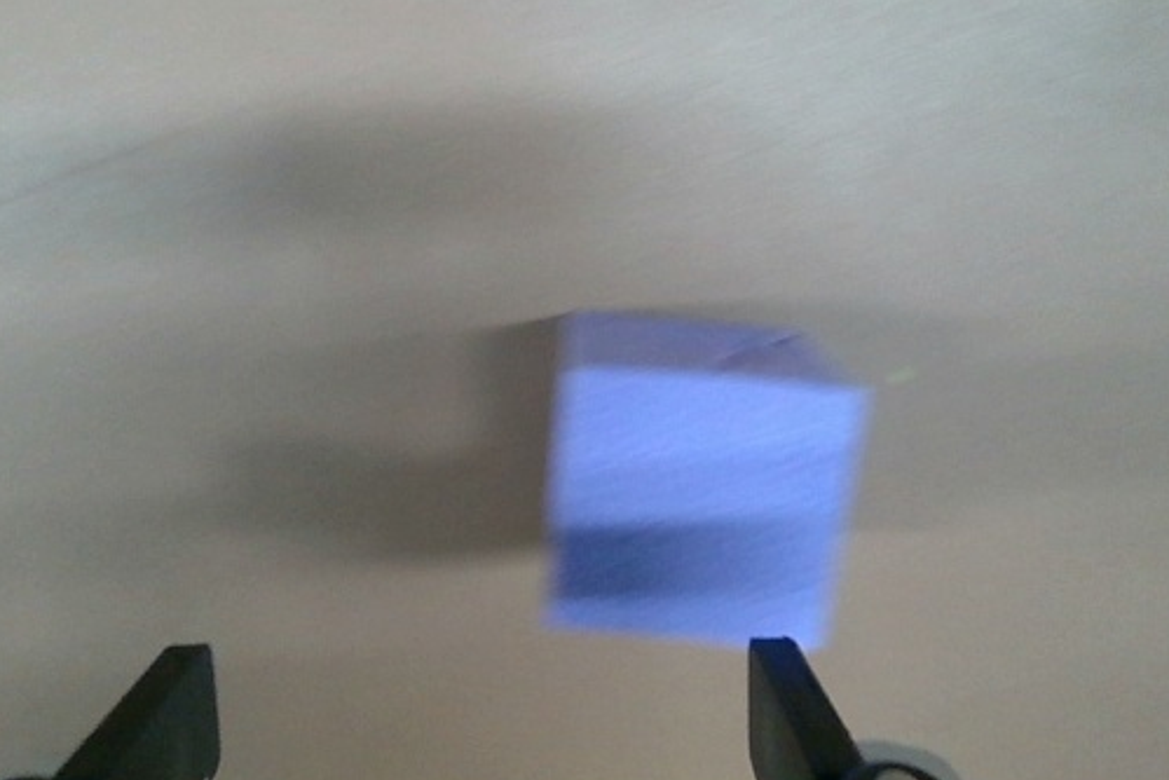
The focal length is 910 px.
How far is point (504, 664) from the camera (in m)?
0.27
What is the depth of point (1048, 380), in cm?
23.8
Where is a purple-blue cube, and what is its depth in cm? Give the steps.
Position in the image: (708, 436)
Edge pixels: (551, 466), (852, 497)
Apparent size = √((852 - 551)² + (497 - 466)²) = 303 px
Real size ≈ 6.2 cm
Distance = focal length × real size / apparent size = 910 × 6.2 / 303 = 18.6 cm
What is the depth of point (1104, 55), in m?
0.22
